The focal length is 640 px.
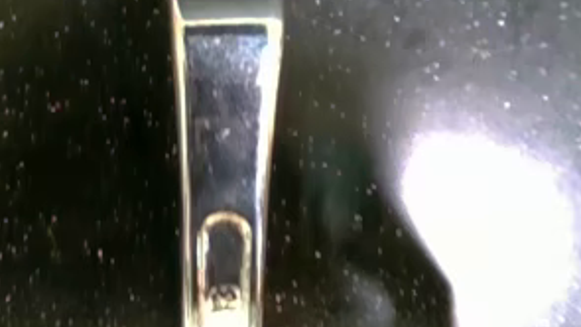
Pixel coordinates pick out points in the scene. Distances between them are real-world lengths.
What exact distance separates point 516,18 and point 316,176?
3.8 centimetres

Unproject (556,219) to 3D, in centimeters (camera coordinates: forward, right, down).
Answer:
(11.3, 4.2, 0.9)

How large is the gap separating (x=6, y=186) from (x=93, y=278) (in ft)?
0.068

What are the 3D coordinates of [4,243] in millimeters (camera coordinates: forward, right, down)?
(97, -46, 13)

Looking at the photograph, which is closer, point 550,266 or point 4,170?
point 4,170

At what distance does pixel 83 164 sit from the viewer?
9.6 cm

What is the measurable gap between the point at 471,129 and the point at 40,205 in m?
0.069

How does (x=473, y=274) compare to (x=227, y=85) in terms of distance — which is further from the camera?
(x=473, y=274)

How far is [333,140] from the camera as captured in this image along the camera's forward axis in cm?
10.3

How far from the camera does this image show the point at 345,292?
4.32 inches

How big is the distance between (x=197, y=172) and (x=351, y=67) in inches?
1.16

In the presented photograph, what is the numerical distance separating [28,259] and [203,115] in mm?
39

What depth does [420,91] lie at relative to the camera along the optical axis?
104 mm

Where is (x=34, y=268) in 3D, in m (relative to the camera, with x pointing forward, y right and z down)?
(0.099, -0.042, 0.017)

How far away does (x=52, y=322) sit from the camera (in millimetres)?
101

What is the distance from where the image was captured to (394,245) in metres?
0.109

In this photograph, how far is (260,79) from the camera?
0.089m

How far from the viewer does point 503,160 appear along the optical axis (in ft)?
0.358

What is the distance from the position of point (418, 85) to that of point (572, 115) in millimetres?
25

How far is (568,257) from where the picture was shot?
0.378 feet

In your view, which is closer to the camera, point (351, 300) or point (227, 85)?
point (227, 85)
